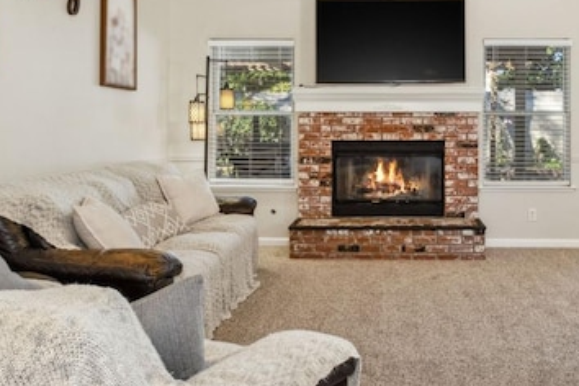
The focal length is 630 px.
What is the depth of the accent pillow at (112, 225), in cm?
331.8
